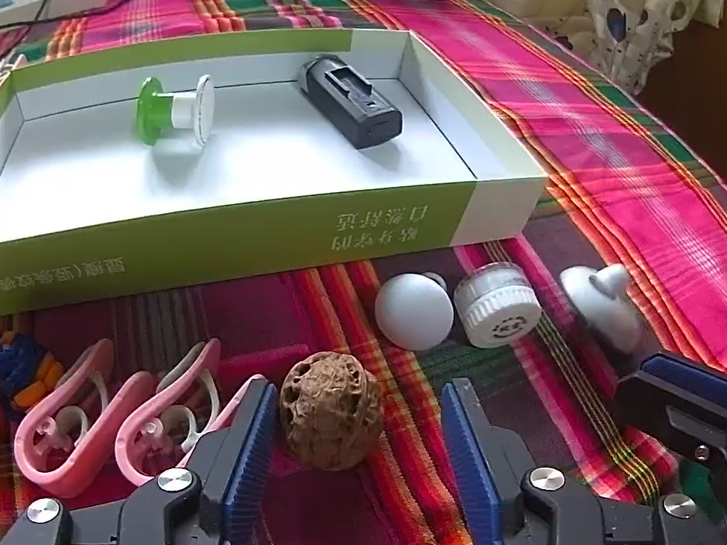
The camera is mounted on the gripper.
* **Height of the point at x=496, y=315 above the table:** 22mm
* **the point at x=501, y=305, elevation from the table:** 25mm
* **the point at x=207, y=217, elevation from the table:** 33mm
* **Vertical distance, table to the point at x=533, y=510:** 53mm
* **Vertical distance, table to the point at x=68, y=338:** 0mm
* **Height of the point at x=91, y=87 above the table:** 16mm
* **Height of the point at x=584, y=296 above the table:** 22mm
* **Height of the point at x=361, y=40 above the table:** 29mm
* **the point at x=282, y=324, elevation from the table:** 0mm
